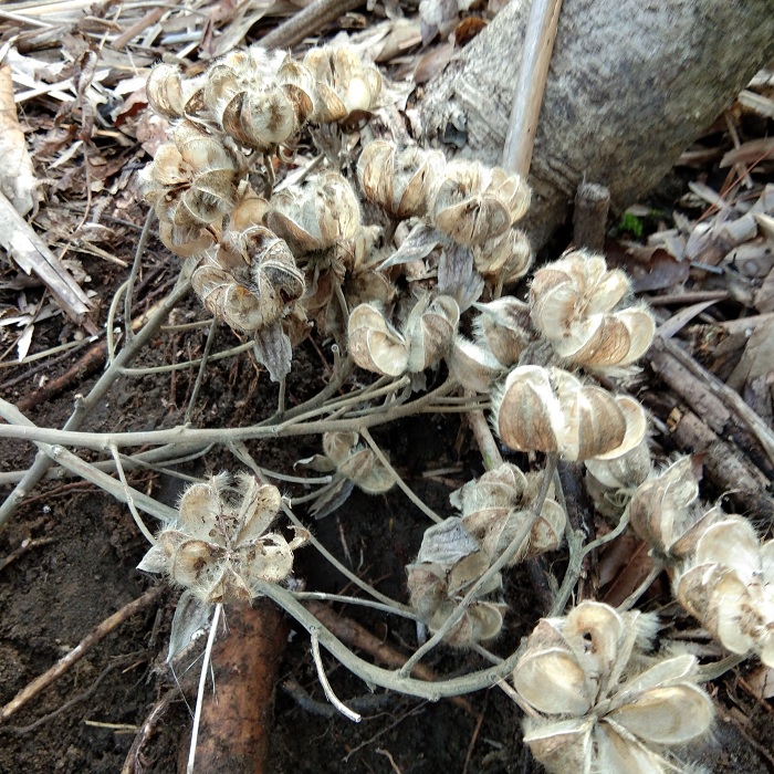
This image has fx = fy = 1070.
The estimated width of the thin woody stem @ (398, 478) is 0.2 cm.
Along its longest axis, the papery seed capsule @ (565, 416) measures 3.0 cm.
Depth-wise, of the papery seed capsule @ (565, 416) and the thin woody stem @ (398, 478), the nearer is the papery seed capsule.
